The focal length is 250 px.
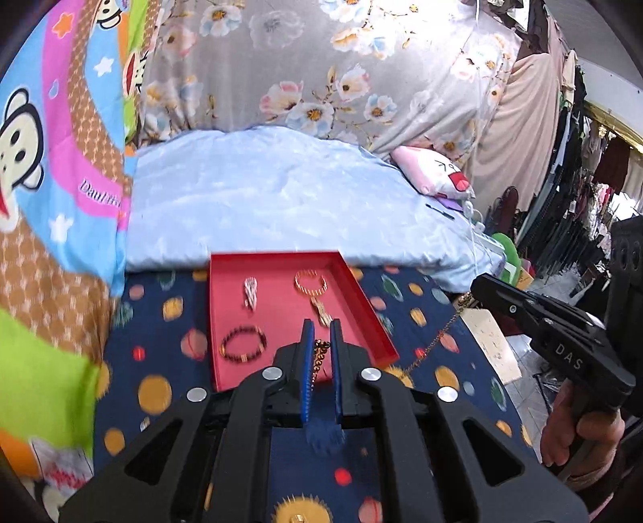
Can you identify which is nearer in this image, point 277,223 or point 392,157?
point 277,223

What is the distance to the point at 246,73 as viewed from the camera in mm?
766

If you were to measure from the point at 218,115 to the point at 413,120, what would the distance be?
94.3 centimetres

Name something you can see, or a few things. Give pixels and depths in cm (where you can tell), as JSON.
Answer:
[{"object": "red tray", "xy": [354, 290], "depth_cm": 42.3}, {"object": "gold bangle", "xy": [310, 282]}, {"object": "beaded bracelet", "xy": [243, 342]}, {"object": "white clip", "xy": [250, 296], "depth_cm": 38.6}, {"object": "planet-print cloth", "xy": [161, 346], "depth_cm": 28.3}]

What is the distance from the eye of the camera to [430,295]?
1.728ft

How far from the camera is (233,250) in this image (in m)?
0.426

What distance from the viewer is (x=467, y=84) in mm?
851

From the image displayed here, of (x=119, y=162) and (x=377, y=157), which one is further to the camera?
(x=377, y=157)

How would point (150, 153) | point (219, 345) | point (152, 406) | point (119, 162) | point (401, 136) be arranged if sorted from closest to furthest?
point (152, 406) → point (219, 345) → point (119, 162) → point (150, 153) → point (401, 136)

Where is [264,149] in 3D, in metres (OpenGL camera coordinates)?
(-0.234, 0.458, -0.918)

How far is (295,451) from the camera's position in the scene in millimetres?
226

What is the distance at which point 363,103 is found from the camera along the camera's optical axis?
0.986m

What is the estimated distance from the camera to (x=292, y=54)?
74.5cm

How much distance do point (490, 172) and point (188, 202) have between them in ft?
4.852

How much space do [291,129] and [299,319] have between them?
0.965m

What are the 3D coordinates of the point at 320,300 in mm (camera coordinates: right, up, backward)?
(-1, -68, -433)

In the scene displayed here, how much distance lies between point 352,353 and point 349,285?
347 millimetres

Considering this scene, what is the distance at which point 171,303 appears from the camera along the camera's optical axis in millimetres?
343
